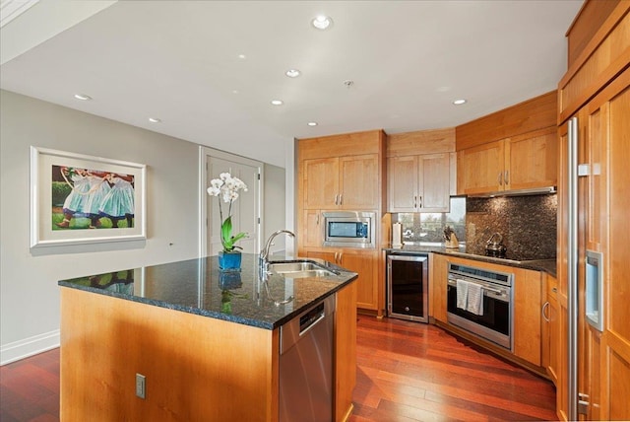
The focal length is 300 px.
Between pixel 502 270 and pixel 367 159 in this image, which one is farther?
pixel 367 159

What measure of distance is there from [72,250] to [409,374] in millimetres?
3416

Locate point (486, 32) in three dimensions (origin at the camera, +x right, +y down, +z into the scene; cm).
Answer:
(100, -104, 172)

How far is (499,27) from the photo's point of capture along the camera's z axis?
168 centimetres

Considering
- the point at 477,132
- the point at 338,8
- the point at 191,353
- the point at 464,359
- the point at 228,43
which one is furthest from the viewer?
the point at 477,132

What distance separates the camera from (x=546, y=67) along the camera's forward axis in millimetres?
2146

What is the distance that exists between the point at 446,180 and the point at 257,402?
333cm

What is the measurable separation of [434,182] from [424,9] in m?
2.48

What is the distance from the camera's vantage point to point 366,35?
1.74m

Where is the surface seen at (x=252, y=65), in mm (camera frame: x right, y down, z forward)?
(-446, -1035, 2105)

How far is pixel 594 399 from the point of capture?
126 centimetres

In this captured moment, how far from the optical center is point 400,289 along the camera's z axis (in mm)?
3586

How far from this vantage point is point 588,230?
129 centimetres

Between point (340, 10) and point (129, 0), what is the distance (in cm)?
106

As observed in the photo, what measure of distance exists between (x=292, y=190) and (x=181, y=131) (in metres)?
1.63

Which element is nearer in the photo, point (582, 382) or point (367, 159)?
point (582, 382)

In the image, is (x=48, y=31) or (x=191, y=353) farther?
(x=48, y=31)

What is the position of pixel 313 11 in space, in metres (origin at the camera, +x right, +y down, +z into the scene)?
(-0.01, -1.04, 1.55)

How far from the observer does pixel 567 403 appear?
1.54m

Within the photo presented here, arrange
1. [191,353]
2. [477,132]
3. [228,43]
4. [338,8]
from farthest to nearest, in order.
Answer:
[477,132] → [228,43] → [338,8] → [191,353]

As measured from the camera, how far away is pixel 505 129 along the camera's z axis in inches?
117

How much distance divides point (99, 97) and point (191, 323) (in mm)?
2481

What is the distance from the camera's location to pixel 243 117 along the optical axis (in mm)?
3268
